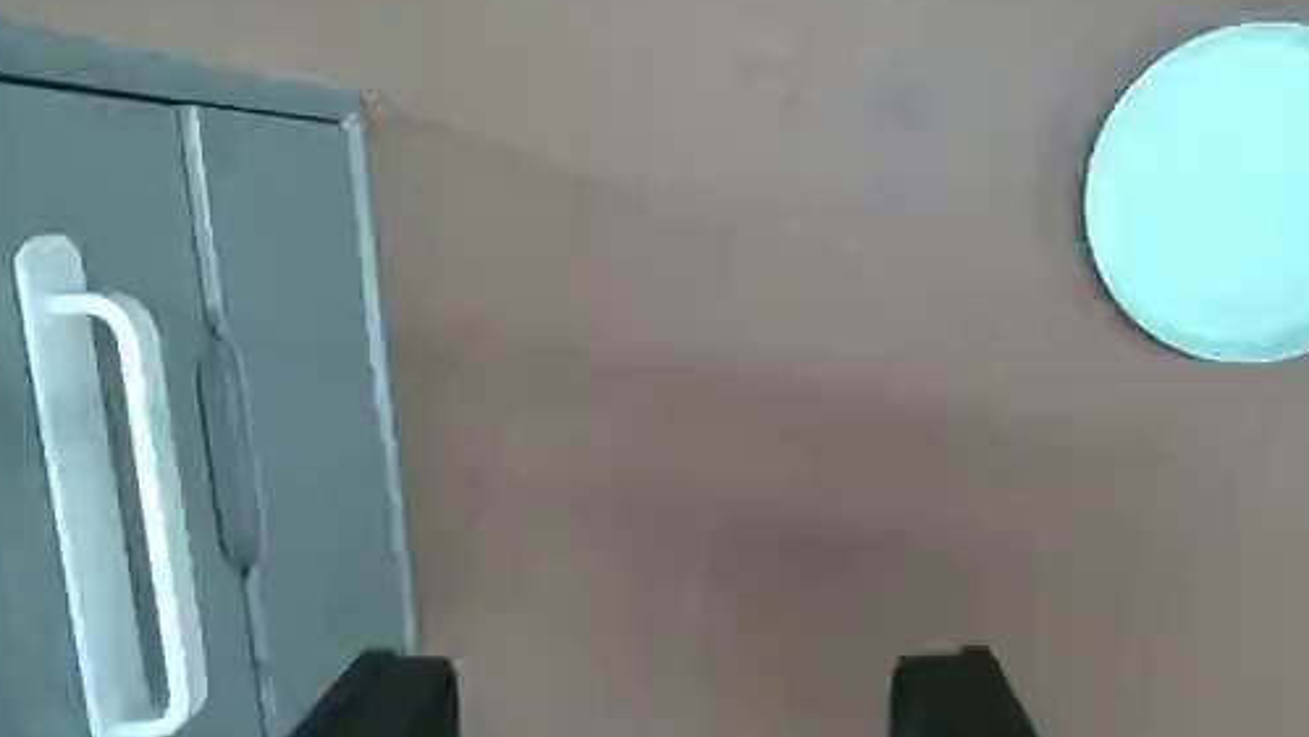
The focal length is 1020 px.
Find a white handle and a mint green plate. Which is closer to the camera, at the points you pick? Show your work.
White handle: pixel (59, 308), depth ≈ 35.0 cm
Mint green plate: pixel (1257, 171), depth ≈ 56.2 cm
Depths: 35.0 < 56.2
Answer: white handle
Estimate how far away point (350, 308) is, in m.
0.576
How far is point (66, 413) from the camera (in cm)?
35.6
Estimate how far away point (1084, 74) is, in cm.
56.3
